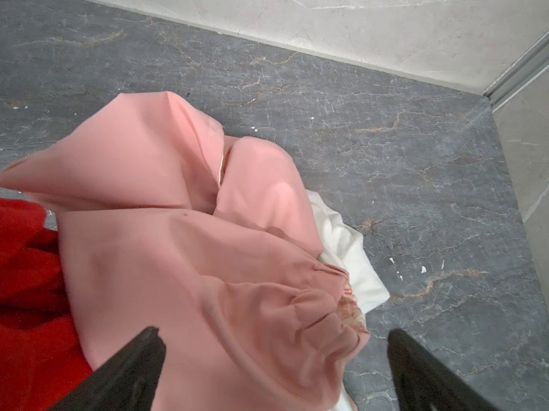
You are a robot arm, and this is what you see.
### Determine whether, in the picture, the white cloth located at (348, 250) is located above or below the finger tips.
above

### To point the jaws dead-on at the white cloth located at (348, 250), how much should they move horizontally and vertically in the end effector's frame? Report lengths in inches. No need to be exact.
right: 3in, down: 3in

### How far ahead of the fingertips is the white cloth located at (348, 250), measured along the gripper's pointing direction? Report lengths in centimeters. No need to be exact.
around 15cm

